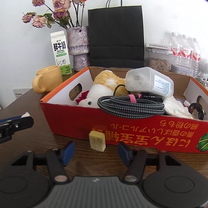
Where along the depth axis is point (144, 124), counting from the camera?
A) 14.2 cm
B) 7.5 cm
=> A)
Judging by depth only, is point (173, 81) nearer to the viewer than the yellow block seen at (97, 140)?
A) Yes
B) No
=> B)
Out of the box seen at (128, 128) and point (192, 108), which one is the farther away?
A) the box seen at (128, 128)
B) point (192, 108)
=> B)
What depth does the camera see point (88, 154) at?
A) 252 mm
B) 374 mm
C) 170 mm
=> C)
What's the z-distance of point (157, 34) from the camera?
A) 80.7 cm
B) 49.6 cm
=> B)
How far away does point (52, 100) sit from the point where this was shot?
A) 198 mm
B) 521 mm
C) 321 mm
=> A)
